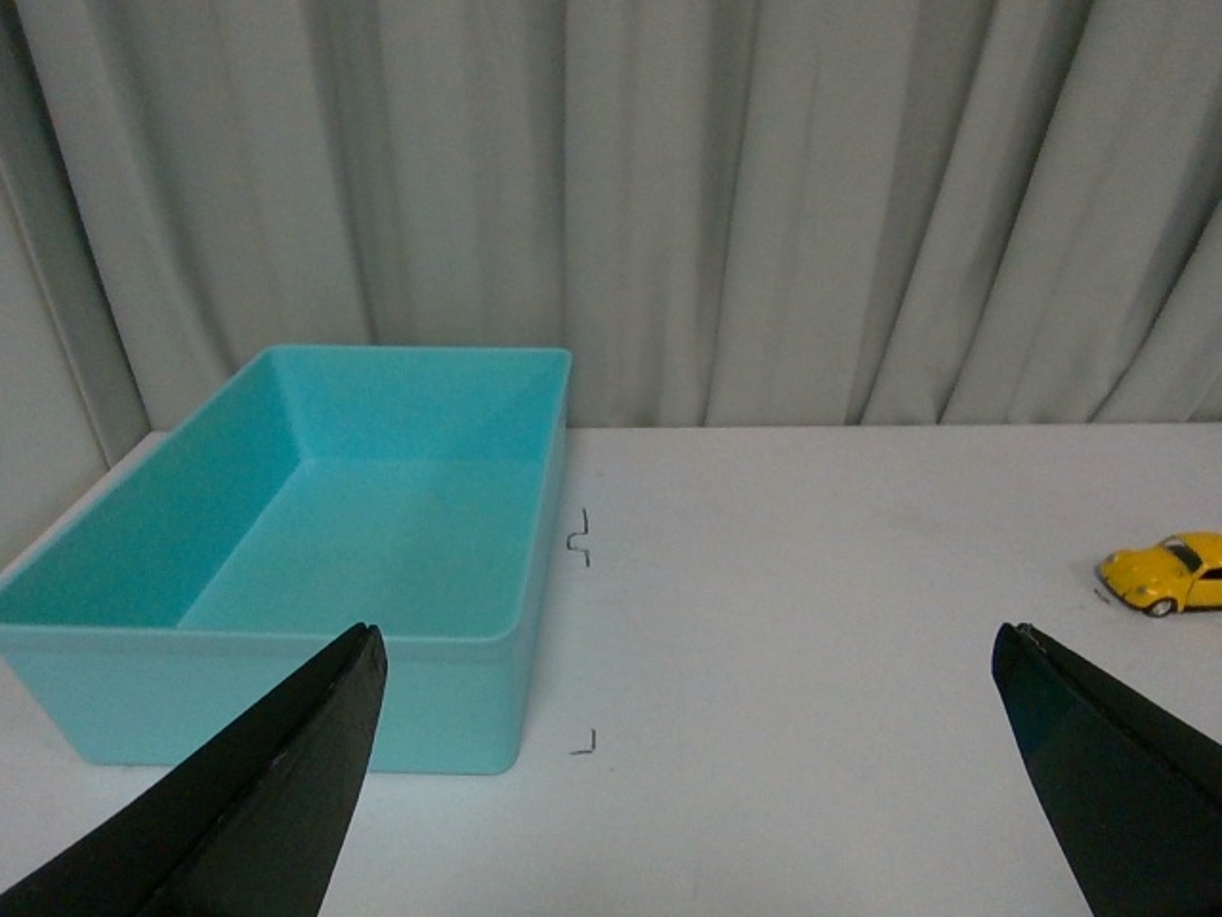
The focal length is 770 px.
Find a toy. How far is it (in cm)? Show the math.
Position in the image: (1169, 577)
Edges: (1157, 544), (1167, 615)
Size in pixels = √((1167 - 1157)² + (615 - 544)²) = 72 px
Actual size ≈ 4.4 cm
Distance = focal length · actual size / size in pixels = 770 · 4.4 / 72 = 47.1 cm
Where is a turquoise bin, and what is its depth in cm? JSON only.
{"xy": [440, 545], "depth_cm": 52.9}
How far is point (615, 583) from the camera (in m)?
0.50
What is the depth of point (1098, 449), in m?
0.68
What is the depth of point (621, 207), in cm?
55.3
